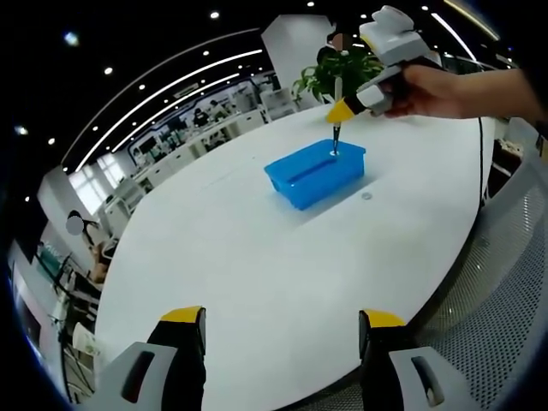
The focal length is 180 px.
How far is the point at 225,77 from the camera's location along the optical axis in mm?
3851

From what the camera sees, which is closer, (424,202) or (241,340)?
(241,340)

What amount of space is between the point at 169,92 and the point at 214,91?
1.394 m

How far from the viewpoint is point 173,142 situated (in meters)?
4.188

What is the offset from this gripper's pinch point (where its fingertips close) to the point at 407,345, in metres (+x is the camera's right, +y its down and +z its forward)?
(0.056, 0.001, -0.059)

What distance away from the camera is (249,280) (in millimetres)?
228

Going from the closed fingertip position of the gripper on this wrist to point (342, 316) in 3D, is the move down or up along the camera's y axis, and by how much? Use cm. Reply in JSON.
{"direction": "down", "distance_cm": 3.6}

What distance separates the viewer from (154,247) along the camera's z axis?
0.378 metres

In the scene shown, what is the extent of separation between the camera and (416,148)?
337 mm

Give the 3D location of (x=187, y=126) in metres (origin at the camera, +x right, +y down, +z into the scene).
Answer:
(-2.812, -2.813, 4.190)

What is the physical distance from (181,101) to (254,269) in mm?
5860

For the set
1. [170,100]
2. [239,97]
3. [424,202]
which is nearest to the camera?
[424,202]

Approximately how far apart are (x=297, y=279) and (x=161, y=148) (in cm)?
574.1

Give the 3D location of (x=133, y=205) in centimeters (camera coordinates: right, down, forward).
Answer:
(-236.7, -27.5, 209.3)

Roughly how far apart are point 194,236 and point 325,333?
31.0 centimetres

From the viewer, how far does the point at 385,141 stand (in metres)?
0.403

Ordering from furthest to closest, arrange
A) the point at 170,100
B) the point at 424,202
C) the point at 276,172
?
the point at 170,100 > the point at 276,172 > the point at 424,202

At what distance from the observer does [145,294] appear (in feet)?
0.860

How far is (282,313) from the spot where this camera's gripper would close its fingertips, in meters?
0.078

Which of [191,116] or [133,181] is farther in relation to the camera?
[191,116]

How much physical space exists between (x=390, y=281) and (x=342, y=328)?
0.073 meters

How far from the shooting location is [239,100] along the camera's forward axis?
103.37 inches

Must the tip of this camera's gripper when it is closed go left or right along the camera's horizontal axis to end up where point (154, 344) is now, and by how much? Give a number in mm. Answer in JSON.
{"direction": "left", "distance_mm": 65}

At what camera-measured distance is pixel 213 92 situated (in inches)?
158.19

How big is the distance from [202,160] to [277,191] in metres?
0.694

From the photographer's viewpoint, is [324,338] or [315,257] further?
[315,257]

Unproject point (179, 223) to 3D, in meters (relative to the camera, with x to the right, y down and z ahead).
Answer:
(-0.275, 0.001, 0.418)
